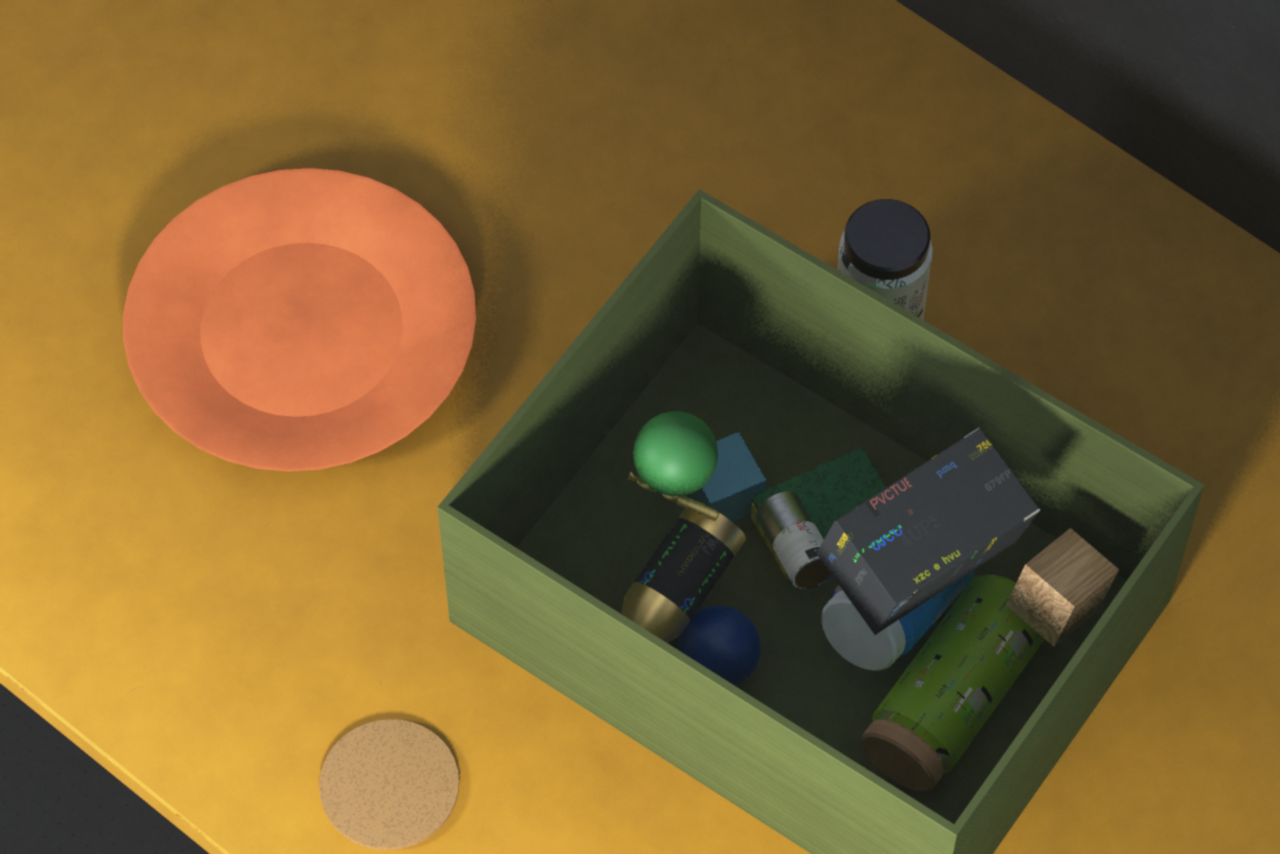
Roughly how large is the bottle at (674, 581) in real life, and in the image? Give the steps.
Physical size ≈ 9.3 cm
Opposite edges: (644, 627), (721, 514)
Size in the image = √((721 - 644)² + (627 - 514)²) = 137 px
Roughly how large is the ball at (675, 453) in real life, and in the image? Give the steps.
Physical size ≈ 5.6 cm
Opposite edges: (633, 453), (717, 453)
Size in the image = 717 - 633 = 84 px
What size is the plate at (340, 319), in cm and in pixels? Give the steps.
Physical size ≈ 25.3 cm
Opposite edges: (123, 319), (475, 319)
Size in the image = 475 - 123 = 352 px
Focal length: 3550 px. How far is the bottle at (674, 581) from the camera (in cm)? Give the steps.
Distance from the camera = focal length × physical size / size in the image = 3550 × 9.3 / 137 = 241.0 cm
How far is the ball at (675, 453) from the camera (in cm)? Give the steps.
Distance from the camera = focal length × physical size / size in the image = 3550 × 5.6 / 84 = 236.7 cm
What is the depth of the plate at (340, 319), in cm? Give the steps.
Distance from the camera = focal length × physical size / size in the image = 3550 × 25.3 / 352 = 255.2 cm
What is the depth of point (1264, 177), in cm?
254.7
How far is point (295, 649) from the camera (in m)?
2.45
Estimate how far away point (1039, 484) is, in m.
2.44
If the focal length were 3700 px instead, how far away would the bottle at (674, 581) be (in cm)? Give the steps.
Distance from the camera = focal length × physical size / size in the image = 3700 × 9.3 / 137 = 251.2 cm
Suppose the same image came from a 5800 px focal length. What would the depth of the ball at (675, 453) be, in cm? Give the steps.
Distance from the camera = focal length × physical size / size in the image = 5800 × 5.6 / 84 = 386.7 cm
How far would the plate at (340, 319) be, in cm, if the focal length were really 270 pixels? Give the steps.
Distance from the camera = focal length × physical size / size in the image = 270 × 25.3 / 352 = 19.4 cm
